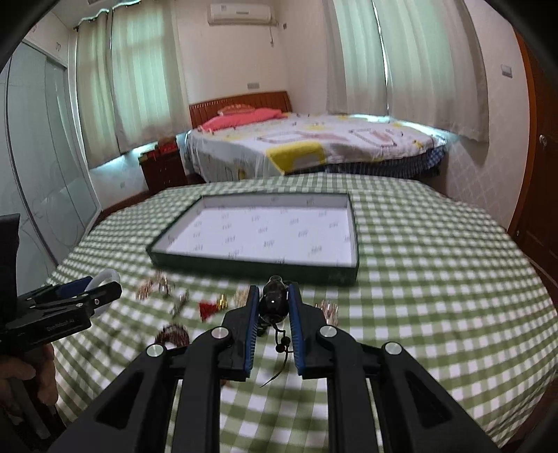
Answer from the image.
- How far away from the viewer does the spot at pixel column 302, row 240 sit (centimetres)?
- 33.9 cm.
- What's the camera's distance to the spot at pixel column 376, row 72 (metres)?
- 1.217 m.
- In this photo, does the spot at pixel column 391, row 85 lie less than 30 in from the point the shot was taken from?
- Nope.
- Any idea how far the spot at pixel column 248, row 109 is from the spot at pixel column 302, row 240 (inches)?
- 89.1 in.
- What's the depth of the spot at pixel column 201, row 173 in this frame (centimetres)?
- 175.5 cm.
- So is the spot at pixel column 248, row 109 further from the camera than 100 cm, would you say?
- Yep.
